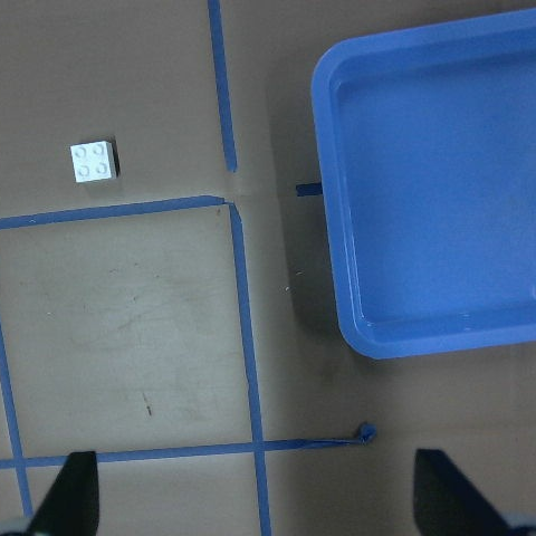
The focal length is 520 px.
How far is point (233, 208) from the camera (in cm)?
47.1
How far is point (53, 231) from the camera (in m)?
0.486
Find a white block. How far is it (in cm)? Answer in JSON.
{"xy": [93, 159], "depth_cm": 45.9}
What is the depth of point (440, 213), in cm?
45.6
